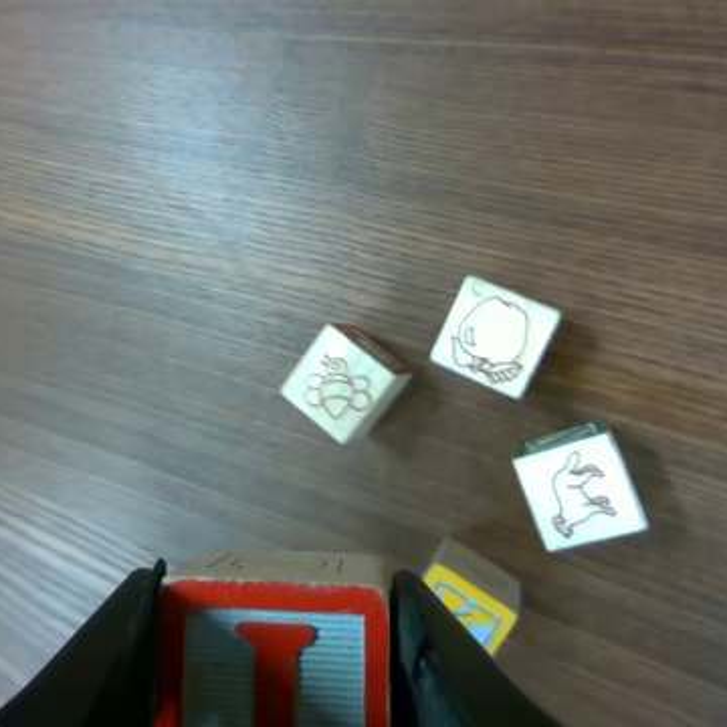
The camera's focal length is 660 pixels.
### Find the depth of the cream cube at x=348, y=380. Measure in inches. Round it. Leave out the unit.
9

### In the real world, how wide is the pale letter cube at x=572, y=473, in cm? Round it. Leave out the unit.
3

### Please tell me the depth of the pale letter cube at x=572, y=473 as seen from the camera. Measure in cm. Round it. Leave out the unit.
19

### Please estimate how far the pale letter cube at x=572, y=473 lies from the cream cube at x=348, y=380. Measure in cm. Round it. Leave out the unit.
7

